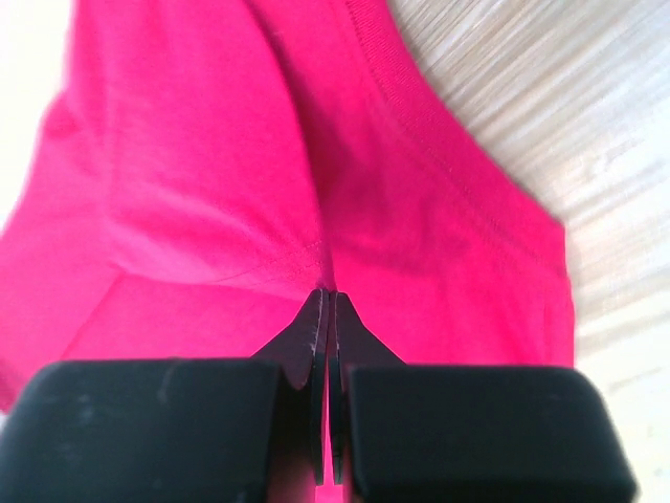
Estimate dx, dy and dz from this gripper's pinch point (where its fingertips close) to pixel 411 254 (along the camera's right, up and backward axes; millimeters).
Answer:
(37, 17, -35)

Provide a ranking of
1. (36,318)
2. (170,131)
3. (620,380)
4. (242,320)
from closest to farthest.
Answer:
(620,380), (170,131), (242,320), (36,318)

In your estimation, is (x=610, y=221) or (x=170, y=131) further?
(x=170, y=131)

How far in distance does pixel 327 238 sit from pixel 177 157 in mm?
89

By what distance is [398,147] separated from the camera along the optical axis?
16.6cm

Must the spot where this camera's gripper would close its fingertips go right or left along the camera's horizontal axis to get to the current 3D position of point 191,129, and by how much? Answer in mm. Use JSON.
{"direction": "left", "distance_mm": 68}

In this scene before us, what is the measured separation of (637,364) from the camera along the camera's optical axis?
0.161 meters

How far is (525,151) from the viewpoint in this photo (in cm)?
14.8

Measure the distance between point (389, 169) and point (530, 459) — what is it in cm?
15.0

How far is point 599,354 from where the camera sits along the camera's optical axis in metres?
0.167

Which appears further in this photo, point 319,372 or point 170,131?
point 170,131

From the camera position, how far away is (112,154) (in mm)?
229

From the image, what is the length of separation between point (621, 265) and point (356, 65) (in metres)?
0.125

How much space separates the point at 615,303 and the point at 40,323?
0.446 metres

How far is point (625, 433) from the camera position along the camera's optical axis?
17.5 cm

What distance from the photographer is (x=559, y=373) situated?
3.5 cm

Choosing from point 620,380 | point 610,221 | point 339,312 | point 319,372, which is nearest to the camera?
point 319,372

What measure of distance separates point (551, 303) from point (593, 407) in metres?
0.148

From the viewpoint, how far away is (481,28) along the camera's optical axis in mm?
139

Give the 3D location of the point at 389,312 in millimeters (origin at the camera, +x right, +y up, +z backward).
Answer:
(26, -30, -202)

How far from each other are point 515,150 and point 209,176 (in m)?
0.141

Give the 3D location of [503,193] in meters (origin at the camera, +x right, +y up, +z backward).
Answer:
(0.063, 0.022, -0.156)

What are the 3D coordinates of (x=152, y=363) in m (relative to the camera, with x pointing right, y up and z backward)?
(-0.016, -0.010, -0.035)

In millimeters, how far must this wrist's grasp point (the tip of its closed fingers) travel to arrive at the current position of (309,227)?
56

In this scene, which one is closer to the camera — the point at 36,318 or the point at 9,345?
the point at 36,318

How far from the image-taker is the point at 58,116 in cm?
23.7

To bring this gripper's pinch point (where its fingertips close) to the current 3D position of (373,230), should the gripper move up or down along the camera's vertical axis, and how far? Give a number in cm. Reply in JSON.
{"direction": "up", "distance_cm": 2.8}
